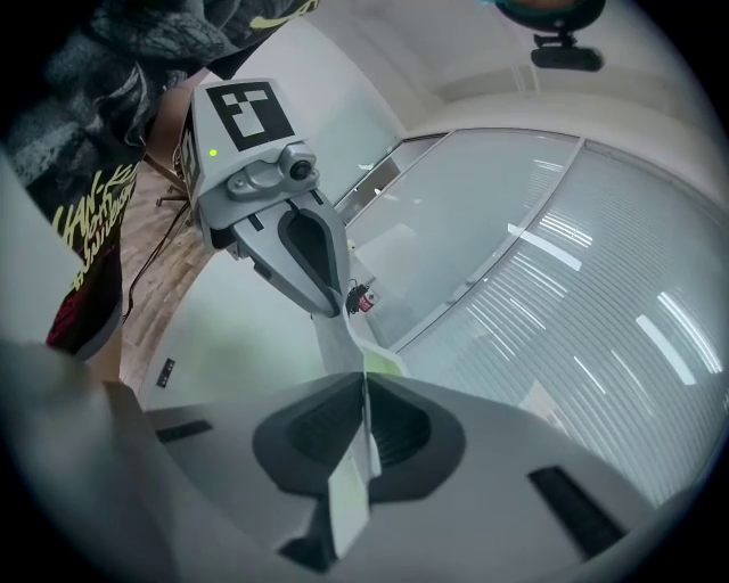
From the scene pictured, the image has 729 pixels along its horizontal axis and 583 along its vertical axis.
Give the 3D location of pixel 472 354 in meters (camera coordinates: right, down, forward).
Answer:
(0.302, 0.178, 0.425)

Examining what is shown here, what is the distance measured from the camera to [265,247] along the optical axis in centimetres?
9.9

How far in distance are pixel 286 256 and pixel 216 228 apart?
0.046 m

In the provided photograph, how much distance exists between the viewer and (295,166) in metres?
0.096

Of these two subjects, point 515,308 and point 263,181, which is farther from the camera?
point 515,308

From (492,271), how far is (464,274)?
9.6 cm

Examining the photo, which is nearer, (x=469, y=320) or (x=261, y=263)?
(x=261, y=263)

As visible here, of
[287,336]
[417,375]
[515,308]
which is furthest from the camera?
[417,375]

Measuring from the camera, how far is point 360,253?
428mm

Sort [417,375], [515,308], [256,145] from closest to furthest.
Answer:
[256,145] < [515,308] < [417,375]

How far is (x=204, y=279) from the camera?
0.803ft

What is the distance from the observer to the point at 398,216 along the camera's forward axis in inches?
34.99

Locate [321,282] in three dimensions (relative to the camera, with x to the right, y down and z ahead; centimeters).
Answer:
(-3.2, -0.6, 12.7)

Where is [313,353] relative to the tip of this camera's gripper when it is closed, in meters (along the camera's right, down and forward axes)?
(-0.093, 0.069, 0.214)

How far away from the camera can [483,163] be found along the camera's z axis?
65.9 centimetres

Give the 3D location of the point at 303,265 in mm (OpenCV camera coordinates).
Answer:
(-44, -18, 118)

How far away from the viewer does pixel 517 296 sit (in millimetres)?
391

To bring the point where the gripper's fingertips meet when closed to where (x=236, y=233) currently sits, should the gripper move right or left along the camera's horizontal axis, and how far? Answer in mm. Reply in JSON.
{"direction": "left", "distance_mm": 71}

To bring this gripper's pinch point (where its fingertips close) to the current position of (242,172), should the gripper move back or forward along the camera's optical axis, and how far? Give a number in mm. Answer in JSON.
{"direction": "back", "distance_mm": 26}

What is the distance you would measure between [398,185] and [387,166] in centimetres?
89.5

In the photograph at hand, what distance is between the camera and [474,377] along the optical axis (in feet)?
1.288

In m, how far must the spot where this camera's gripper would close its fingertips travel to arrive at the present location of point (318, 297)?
0.058

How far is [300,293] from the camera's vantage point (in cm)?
11.5

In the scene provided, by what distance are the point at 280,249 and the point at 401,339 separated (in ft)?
1.697

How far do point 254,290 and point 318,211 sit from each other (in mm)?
284

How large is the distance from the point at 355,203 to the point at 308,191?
190.5 cm
